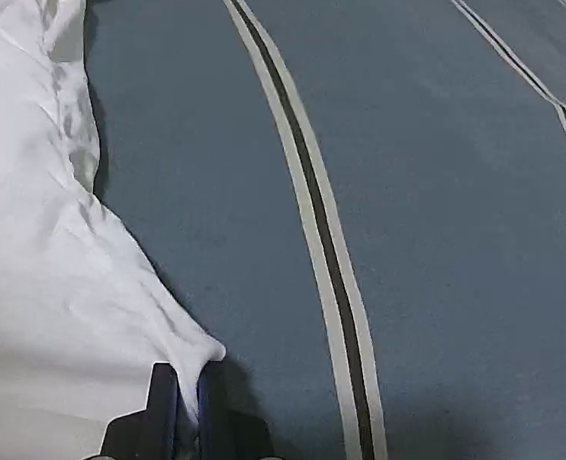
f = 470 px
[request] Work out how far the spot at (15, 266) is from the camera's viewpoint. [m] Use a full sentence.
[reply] The camera is separated from the spot at (15, 266) by 0.123 m.
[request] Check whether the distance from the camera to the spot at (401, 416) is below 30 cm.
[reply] yes
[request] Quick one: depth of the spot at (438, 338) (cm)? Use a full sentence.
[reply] Looking through the camera, the spot at (438, 338) is about 14.9 cm away.
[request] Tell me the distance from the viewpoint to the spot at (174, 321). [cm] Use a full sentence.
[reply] Relative to the camera, the spot at (174, 321) sits at a depth of 12.3 cm.
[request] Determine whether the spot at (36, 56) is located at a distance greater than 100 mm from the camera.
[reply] yes
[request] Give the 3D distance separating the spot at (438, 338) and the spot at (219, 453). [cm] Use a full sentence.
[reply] Measured in 3D, the distance from the spot at (438, 338) to the spot at (219, 453) is 9.4 cm.
